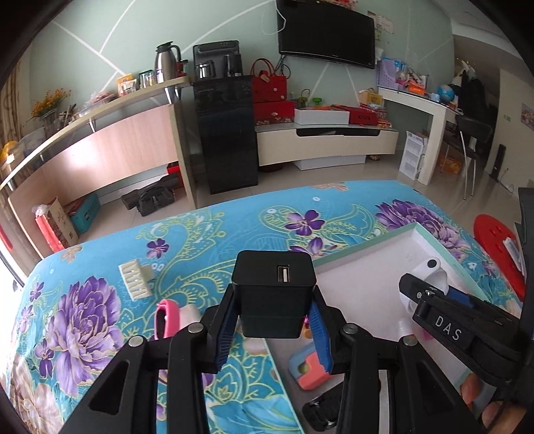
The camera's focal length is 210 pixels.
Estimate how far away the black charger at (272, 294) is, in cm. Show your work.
Physical size ≈ 3.8 cm
Endpoints: (234, 293), (311, 295)
Size in the image = √((311 - 234)² + (295 - 293)²) = 77 px
Depth = focal length · physical size / size in the image = 210 · 3.8 / 77 = 10.4 cm
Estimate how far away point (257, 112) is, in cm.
119.6
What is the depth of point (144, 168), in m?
1.13
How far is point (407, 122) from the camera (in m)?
1.72
